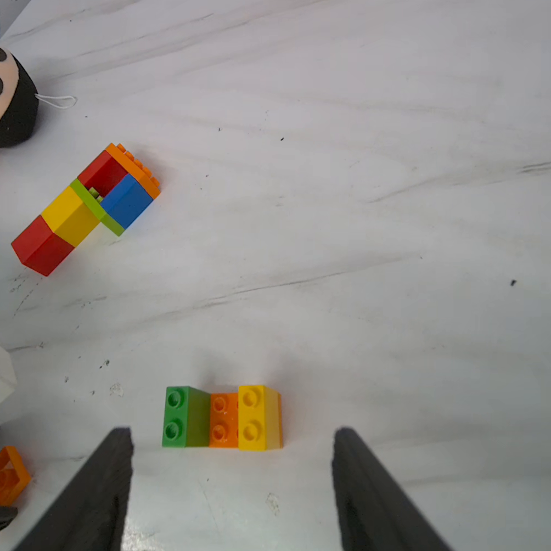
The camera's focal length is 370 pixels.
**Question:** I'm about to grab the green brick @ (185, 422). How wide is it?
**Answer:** 28 millimeters

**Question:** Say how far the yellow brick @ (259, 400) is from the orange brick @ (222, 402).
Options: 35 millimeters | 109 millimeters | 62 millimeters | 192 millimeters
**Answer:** 35 millimeters

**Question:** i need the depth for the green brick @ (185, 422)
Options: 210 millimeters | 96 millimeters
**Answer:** 210 millimeters

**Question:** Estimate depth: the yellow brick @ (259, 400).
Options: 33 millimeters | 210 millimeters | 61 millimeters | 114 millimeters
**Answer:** 210 millimeters

